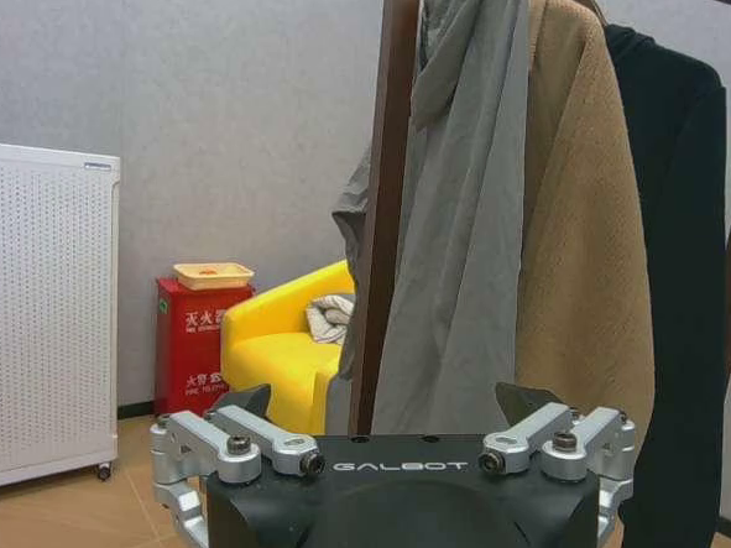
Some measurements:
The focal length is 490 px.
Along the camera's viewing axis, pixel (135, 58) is 1.70 metres out.
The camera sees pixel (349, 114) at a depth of 2.28 metres.
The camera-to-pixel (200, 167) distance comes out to 1.91 metres.
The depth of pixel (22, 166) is 1.13 metres.
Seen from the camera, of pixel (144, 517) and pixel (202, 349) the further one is pixel (202, 349).
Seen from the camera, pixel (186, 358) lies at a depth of 1.69 metres.
